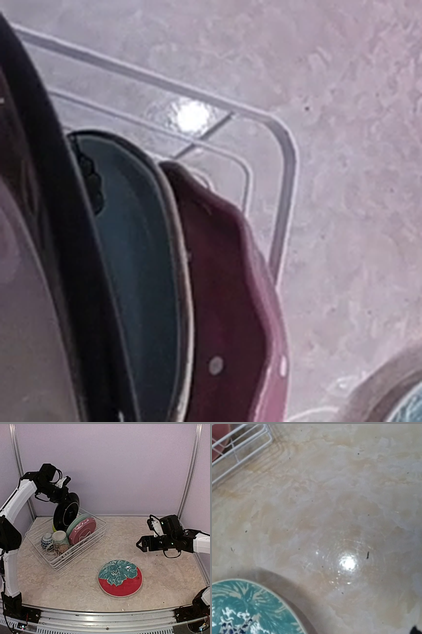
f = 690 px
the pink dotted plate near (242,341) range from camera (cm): 21.1
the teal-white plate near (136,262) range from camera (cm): 20.9
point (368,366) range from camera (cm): 46.2
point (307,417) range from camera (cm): 43.5
